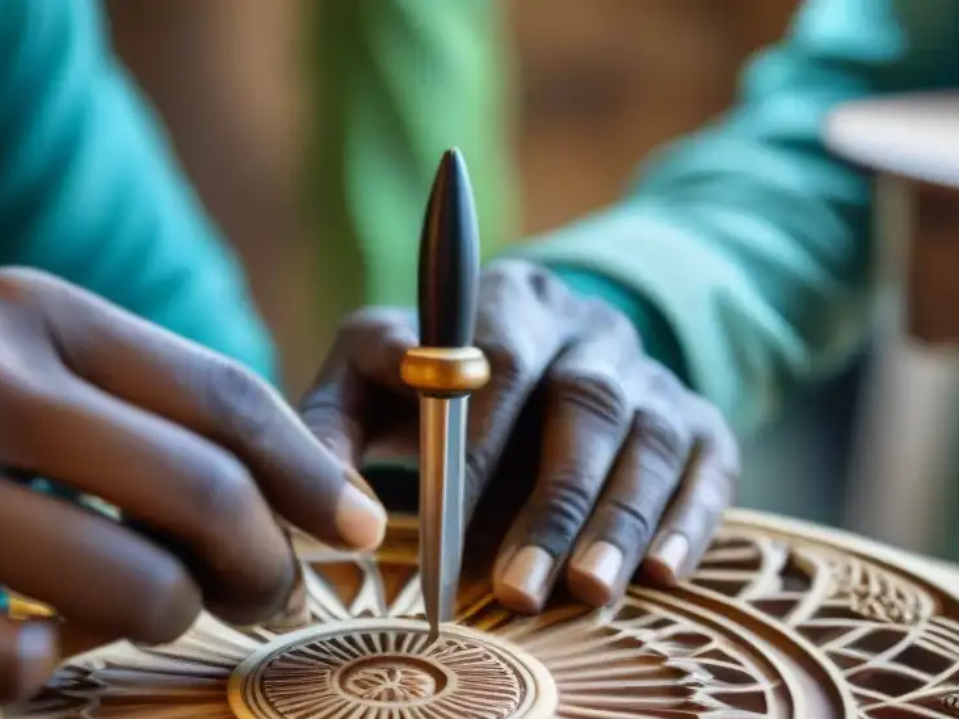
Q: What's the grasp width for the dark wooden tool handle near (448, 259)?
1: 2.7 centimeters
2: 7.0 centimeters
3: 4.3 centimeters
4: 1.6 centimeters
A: 4
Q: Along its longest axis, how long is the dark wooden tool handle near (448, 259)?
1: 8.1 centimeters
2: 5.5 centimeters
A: 2
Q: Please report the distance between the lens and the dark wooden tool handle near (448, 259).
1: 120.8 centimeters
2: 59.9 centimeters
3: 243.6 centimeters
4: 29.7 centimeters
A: 2
